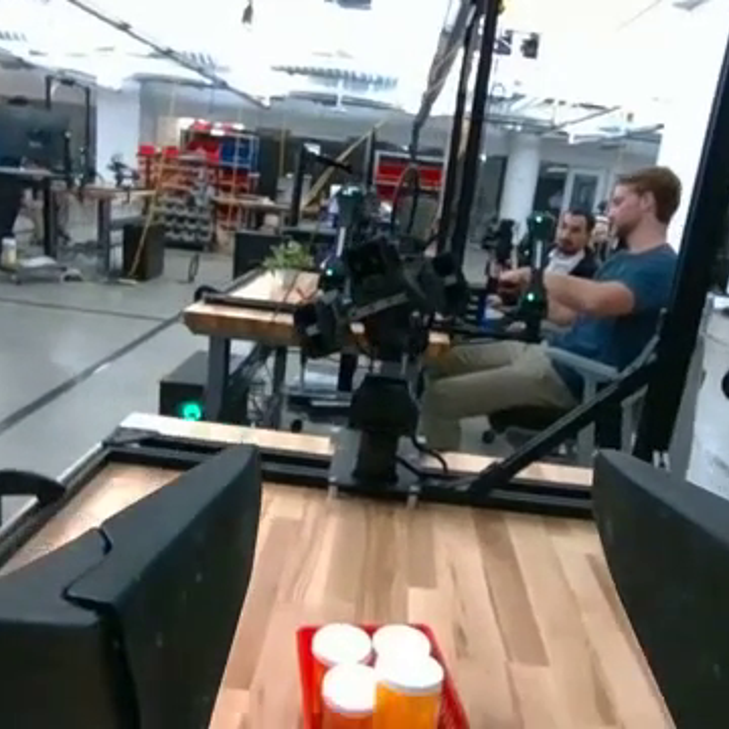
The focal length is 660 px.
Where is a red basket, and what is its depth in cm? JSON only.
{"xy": [306, 691], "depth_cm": 47.4}
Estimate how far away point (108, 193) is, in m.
5.490
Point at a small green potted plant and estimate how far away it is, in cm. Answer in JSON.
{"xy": [288, 260], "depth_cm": 252.1}
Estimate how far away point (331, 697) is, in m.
0.448
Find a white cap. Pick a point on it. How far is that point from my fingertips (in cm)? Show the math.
Where the fingertips would meet: at (437, 485), depth ≈ 11.0 cm
White cap: at (343, 644), depth ≈ 50.2 cm
Forward = object depth - fingertip depth = 50.2 - 11.0 = 39.2 cm
Right of the fingertips ≈ -3.6 cm
Down from the fingertips ≈ 19.1 cm
Straight-line distance = sqrt(forward^2 + right^2 + down^2) = sqrt(39.2^2 + (-3.6)^2 + 19.1^2) = 43.8 cm
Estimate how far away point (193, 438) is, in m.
0.970
